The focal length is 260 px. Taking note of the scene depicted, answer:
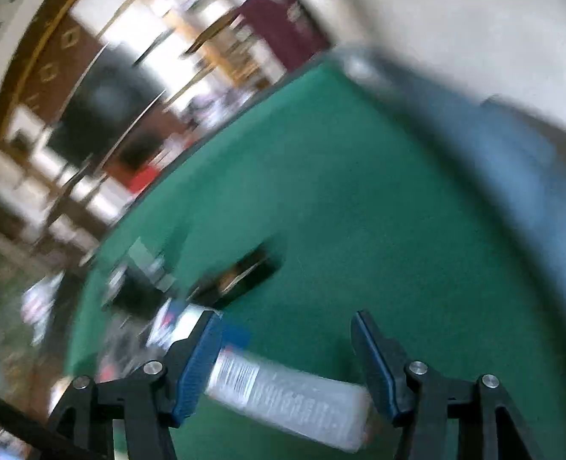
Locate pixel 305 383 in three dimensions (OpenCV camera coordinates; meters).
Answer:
(0.010, 0.065, 0.099)

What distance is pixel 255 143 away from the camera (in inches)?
13.48

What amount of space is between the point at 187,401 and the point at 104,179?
2.729 m

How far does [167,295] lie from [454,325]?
266 mm

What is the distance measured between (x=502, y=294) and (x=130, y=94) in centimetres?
221.8

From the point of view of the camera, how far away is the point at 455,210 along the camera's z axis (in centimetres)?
13.1

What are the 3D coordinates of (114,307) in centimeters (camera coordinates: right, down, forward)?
(-17.9, 7.8, 22.8)

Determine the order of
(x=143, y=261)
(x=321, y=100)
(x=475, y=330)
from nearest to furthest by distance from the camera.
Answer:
(x=475, y=330), (x=143, y=261), (x=321, y=100)

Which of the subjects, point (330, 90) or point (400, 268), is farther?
point (330, 90)

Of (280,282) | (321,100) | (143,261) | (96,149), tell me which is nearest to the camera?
(280,282)

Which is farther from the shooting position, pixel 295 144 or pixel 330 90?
pixel 330 90

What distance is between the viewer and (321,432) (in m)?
0.080

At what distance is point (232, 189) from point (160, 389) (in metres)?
0.261

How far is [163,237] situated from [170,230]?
1.8 cm

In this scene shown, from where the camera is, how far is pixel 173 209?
0.391 meters

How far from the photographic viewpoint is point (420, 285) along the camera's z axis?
12.2cm

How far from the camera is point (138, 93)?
1.580m

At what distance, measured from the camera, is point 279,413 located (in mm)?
93

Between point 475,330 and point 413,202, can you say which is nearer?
point 475,330

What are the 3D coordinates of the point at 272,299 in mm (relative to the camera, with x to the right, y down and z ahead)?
(-7, 48, 177)

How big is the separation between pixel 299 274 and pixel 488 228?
125mm

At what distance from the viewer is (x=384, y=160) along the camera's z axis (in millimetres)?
189

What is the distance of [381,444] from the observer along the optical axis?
8.5 cm
